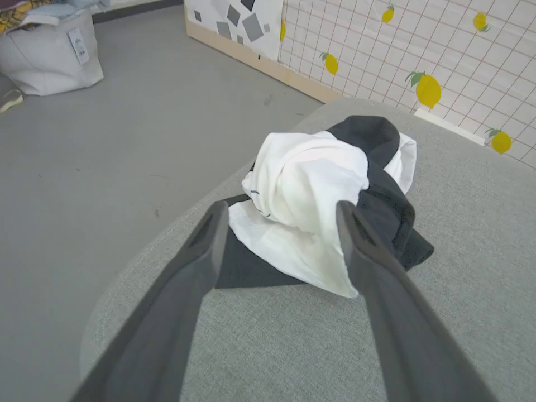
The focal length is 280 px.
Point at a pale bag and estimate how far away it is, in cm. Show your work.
Position in the image: (35, 56)
Edges: (2, 73), (96, 44)
Size in the image = √((96 − 2)² + (73 − 44)²) = 98 px
Actual size ≈ 32.5 cm
Distance from the camera = focal length × actual size ÷ size in the image = 280 × 32.5 ÷ 98 = 92.9 cm
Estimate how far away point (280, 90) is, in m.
1.18
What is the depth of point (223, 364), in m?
0.19
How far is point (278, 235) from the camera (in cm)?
22.2
